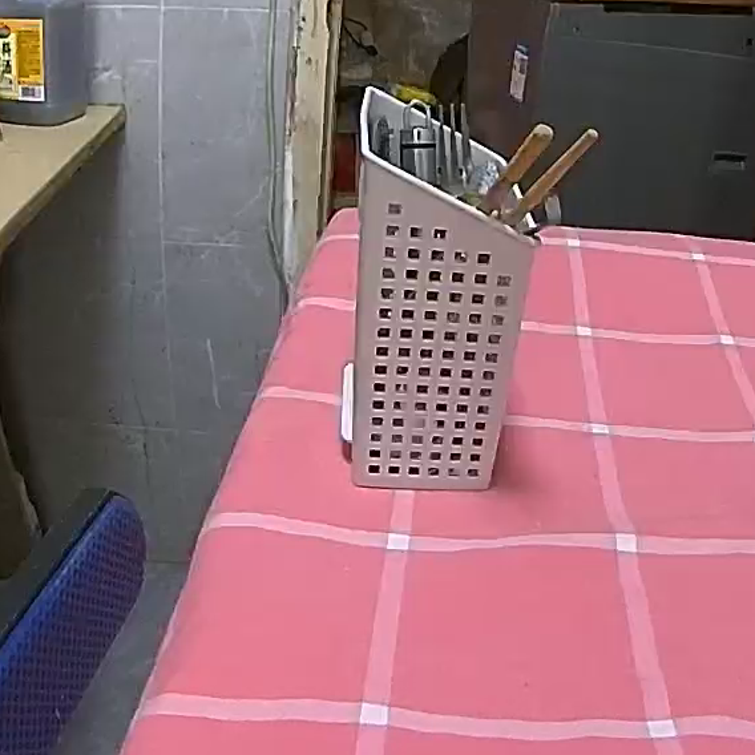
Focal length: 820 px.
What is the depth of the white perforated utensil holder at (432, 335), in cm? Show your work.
Real size ≈ 7.1 cm
Edge pixels: (358, 287), (524, 295)
Apparent size = √((524 − 358)² + (295 − 287)²) = 166 px
Depth = focal length × real size / apparent size = 820 × 7.1 / 166 = 35.1 cm
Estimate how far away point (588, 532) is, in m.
0.37
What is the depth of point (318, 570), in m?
0.33
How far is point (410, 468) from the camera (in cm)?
39.0
